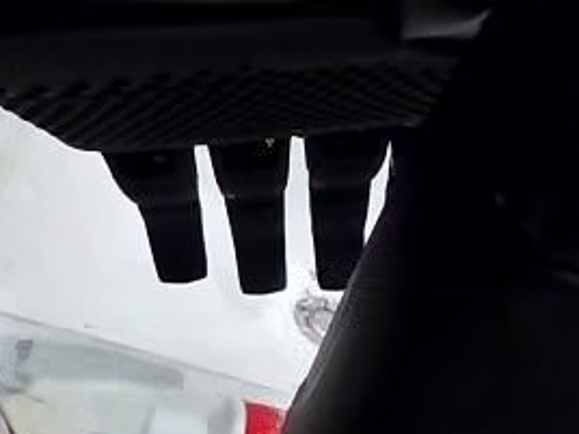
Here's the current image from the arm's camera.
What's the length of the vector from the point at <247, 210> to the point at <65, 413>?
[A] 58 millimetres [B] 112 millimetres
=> [B] 112 millimetres
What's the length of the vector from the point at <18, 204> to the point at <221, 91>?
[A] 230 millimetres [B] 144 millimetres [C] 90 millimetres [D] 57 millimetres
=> [A] 230 millimetres
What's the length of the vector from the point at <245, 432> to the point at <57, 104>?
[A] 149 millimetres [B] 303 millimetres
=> [A] 149 millimetres
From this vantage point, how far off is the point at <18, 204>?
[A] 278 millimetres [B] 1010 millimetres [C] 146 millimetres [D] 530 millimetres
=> [A] 278 millimetres
